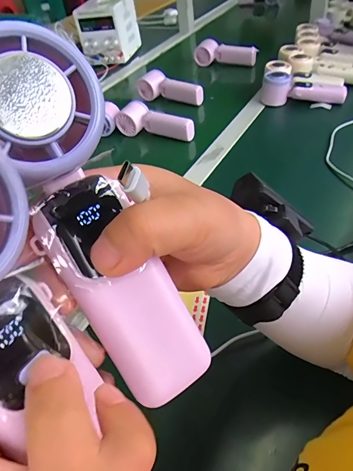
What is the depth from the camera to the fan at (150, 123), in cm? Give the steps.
Edge pixels: (115, 116), (194, 124)
True size across the line of sight ~ 16.1 cm
Size in pixels = sqrt((194 - 115)**2 + (124 - 116)**2) = 79 px
Focal length ~ 350 px
Depth = focal length * true size / size in pixels = 350 * 16.1 / 79 = 71.3 cm
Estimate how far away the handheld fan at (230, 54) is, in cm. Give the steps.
Edge pixels: (193, 52), (257, 52)
True size across the line of sight ~ 17.8 cm
Size in pixels = 257 - 193 = 64 px
Depth = focal length * true size / size in pixels = 350 * 17.8 / 64 = 97.3 cm
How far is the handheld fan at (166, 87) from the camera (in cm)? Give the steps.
Edge pixels: (137, 83), (203, 90)
True size across the line of sight ~ 15.8 cm
Size in pixels = sqrt((203 - 137)**2 + (90 - 83)**2) = 66 px
Depth = focal length * true size / size in pixels = 350 * 15.8 / 66 = 83.8 cm
